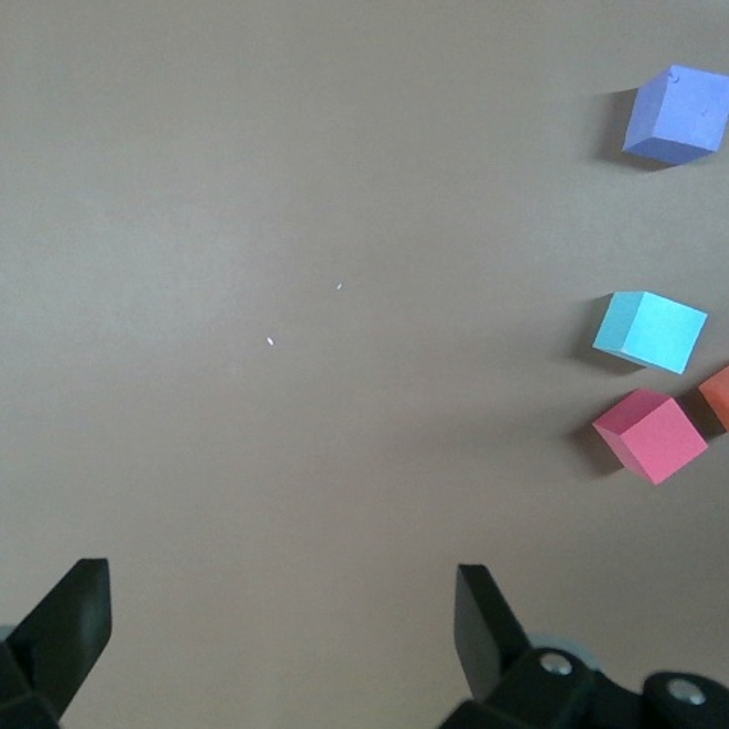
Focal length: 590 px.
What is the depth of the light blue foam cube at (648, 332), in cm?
53.3
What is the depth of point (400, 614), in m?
0.632
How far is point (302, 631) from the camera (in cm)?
63.8
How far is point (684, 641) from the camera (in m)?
0.626
